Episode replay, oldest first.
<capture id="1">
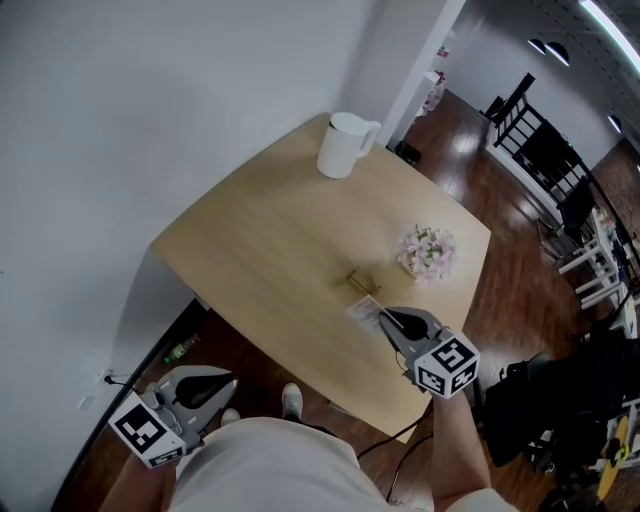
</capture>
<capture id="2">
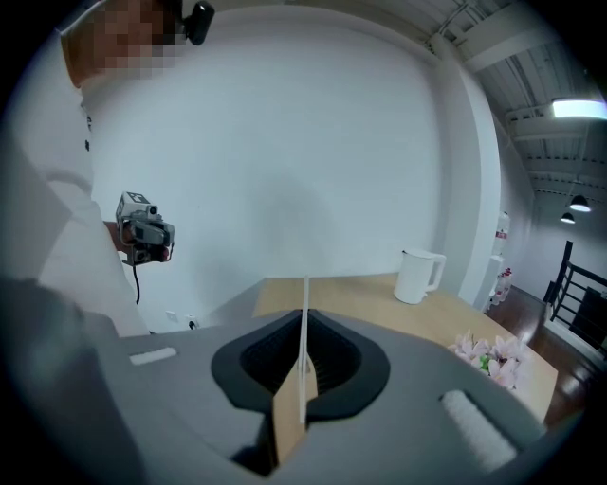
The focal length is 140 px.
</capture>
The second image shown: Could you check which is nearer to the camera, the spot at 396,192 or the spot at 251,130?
The closer one is the spot at 251,130.

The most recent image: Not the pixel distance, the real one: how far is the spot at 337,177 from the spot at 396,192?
It comes to 37.3 cm.

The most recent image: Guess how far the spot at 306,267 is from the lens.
It's roughly 76.5 cm from the lens.

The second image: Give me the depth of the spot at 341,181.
Close to 67.8 cm.

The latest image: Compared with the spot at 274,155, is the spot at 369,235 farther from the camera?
Yep.

